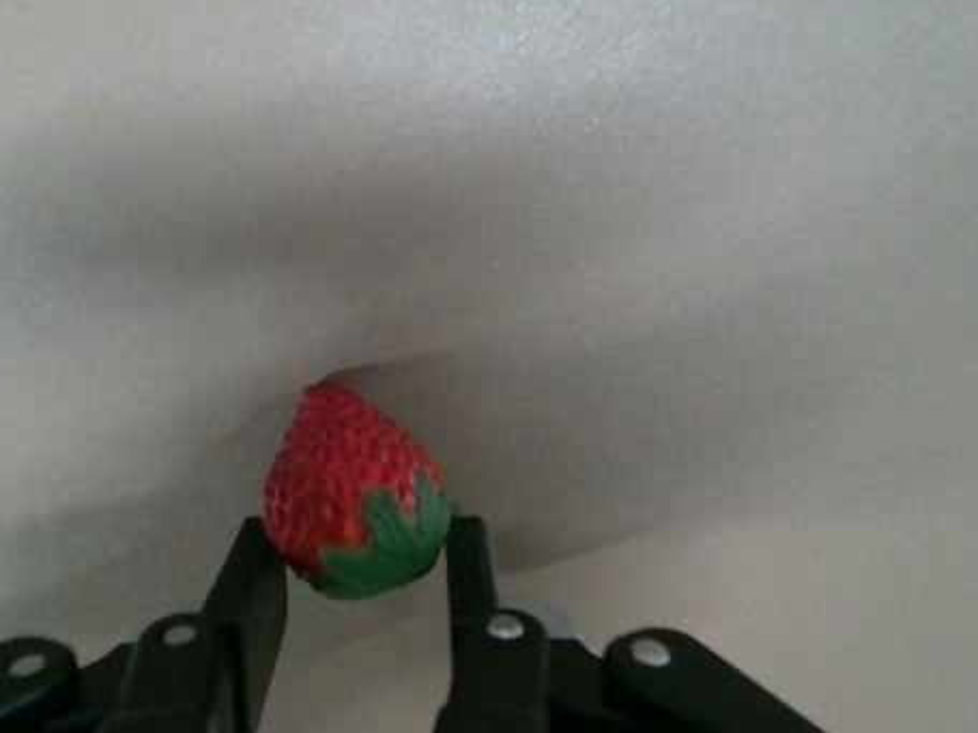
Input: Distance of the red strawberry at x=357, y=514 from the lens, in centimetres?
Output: 13.1 cm
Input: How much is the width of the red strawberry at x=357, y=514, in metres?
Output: 0.031 m
